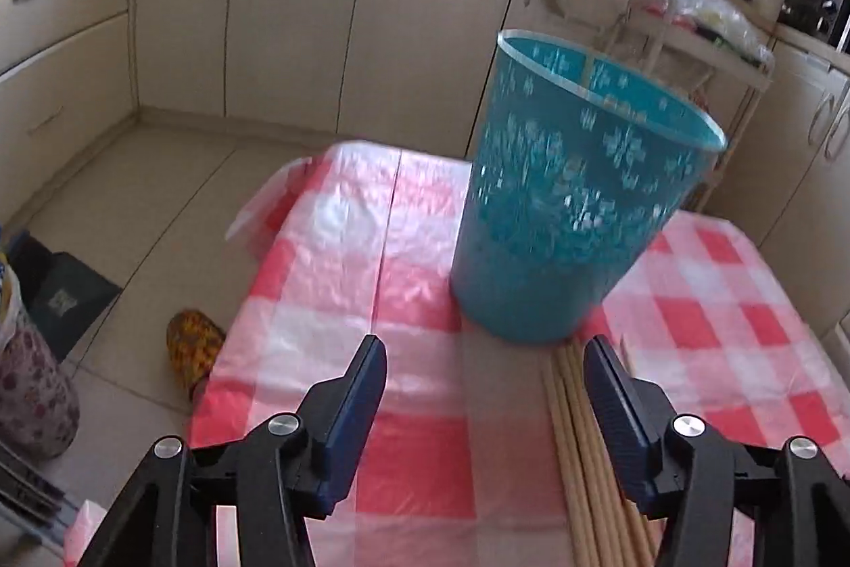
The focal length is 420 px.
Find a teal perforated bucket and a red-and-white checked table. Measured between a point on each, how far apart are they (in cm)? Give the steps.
Teal perforated bucket: pixel (573, 197), depth ≈ 18.0 cm
Red-and-white checked table: pixel (411, 434), depth ≈ 18.7 cm
Offset across the image ≈ 13.7 cm
Depth offset = 18.7 - 18.0 = 0.7 cm
Distance = √(offset across the image² + depth offset²) = √(13.7² + 0.7²) = 13.7 cm
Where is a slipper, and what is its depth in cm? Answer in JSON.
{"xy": [195, 339], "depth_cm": 50.4}
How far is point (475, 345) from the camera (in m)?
0.243
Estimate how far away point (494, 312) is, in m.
0.244
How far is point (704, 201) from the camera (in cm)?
101.2
